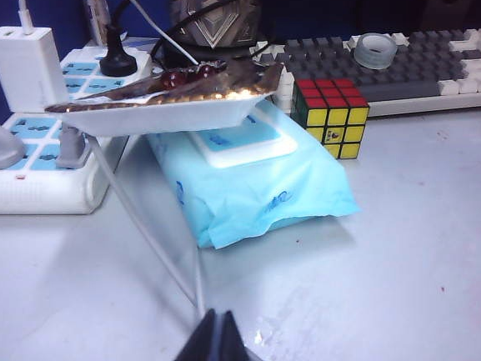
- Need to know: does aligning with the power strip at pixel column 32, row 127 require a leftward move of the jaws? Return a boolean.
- True
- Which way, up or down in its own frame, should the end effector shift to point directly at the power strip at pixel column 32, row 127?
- It's down.
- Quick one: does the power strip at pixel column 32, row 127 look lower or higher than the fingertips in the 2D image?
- In the 2D image, the power strip at pixel column 32, row 127 appears higher than the fingertips.
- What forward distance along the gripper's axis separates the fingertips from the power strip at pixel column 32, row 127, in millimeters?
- Close to 233 millimeters.
